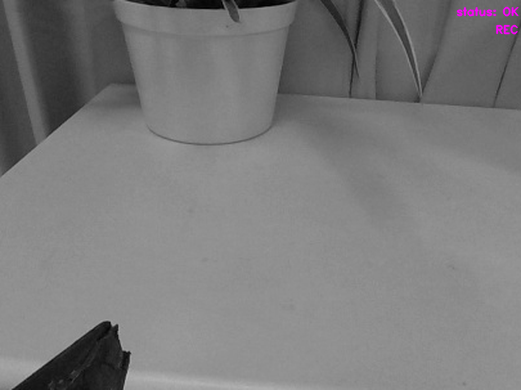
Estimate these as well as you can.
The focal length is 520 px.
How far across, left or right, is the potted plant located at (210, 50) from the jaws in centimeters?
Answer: Left by 7.1 cm.
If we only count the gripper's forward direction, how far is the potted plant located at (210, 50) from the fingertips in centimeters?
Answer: About 40.5 cm.
